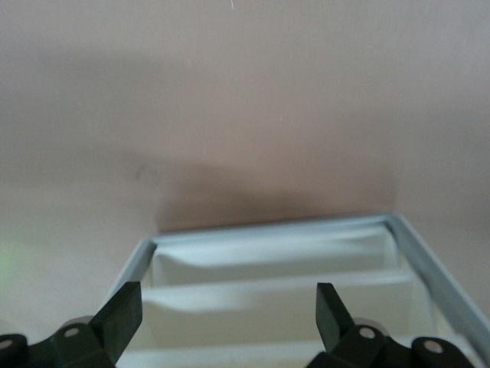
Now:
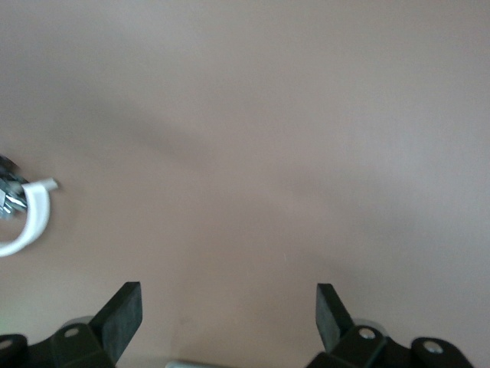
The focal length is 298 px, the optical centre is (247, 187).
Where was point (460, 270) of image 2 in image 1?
out of view
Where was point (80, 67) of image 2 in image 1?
out of view
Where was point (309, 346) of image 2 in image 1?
[327, 157]
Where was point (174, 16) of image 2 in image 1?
out of view
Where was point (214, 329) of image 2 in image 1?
[182, 172]
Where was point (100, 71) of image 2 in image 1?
out of view
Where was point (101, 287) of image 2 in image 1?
[17, 158]
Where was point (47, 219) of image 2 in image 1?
out of view
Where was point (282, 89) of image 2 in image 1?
out of view
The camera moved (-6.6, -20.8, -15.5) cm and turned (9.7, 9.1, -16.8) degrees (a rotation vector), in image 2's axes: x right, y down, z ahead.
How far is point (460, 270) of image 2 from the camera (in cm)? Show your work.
Same point in image 1: out of view, so can't triangulate
Depth ≈ 41.1 cm
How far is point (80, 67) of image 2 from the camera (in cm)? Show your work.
Same point in image 1: out of view, so can't triangulate
Depth ≈ 35.0 cm
